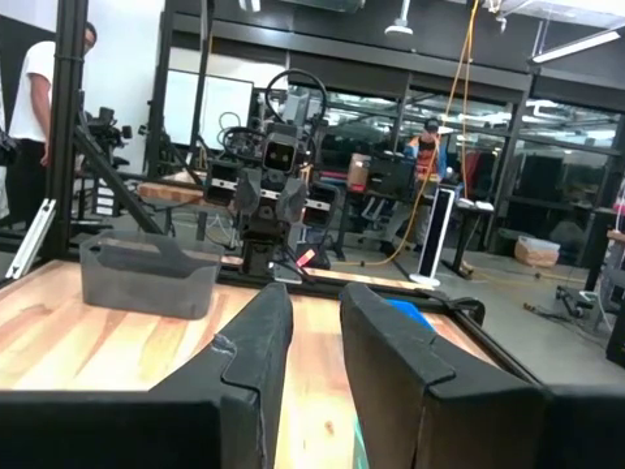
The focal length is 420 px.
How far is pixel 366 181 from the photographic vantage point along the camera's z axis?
12.092 ft

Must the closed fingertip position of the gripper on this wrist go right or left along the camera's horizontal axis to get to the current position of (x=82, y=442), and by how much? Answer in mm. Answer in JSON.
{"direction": "left", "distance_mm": 21}

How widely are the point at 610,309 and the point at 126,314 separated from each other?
13.280 feet

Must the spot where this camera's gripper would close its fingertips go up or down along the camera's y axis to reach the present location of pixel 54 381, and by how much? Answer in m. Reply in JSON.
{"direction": "down", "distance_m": 0.127}

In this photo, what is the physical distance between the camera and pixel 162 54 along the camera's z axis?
234.7 cm

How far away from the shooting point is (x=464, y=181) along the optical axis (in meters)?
4.121

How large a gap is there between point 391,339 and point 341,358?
50.9 cm

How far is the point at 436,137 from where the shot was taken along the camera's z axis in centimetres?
364.0

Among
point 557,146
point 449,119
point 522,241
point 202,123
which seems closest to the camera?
point 202,123

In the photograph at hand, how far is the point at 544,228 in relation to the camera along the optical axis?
4.624m

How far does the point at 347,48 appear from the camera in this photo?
146.32 inches

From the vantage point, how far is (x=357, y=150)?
12.897ft

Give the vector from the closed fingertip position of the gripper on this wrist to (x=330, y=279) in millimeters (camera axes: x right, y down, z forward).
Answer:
(31, 70, 732)

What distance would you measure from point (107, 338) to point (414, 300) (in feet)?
1.778

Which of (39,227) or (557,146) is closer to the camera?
(39,227)

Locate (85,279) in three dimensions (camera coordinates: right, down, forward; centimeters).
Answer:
(-31.4, 6.2, 56.2)

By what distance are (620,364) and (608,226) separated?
1.253m

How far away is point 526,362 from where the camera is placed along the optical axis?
2.753 metres

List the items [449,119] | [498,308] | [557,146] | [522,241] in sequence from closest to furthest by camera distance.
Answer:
1. [498,308]
2. [449,119]
3. [557,146]
4. [522,241]

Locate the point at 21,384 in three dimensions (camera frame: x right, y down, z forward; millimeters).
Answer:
(-277, 143, 381)

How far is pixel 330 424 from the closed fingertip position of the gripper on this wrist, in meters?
0.359

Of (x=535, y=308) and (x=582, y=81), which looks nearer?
(x=535, y=308)

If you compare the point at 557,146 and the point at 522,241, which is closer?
the point at 557,146

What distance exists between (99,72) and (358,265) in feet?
8.362

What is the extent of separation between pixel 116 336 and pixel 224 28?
361.5 centimetres

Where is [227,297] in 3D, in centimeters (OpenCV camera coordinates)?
(-14.3, 10.5, 69.9)

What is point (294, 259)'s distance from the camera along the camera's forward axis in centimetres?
80.8
